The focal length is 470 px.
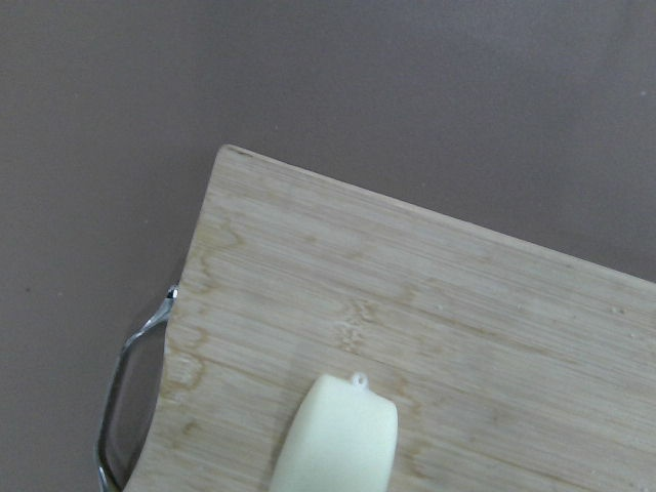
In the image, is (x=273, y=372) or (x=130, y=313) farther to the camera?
(x=130, y=313)

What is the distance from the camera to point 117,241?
0.685 ft

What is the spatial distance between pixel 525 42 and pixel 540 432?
157 mm

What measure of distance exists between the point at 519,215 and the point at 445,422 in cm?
9.0

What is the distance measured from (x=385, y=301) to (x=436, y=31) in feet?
0.368

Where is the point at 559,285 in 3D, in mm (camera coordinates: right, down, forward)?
(89, 16, 183)

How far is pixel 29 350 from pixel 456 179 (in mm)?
205

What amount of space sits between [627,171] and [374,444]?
0.150 metres

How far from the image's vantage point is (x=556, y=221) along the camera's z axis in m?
0.198

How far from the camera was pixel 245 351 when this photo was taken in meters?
0.191

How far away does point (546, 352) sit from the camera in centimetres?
18.5

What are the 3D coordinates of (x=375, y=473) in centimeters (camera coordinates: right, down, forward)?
(1.6, 8.0, 16.6)

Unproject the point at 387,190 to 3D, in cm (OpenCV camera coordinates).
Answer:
(2.5, -2.3, 20.0)

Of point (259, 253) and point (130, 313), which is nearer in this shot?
point (259, 253)

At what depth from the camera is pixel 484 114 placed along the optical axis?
0.644 feet

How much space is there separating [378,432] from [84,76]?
18.8cm

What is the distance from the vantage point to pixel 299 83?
199 millimetres

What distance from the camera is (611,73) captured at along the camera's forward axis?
0.192 m

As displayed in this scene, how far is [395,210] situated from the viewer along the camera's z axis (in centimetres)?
18.4

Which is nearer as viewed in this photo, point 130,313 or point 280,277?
point 280,277

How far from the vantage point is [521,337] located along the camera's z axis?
0.185 m
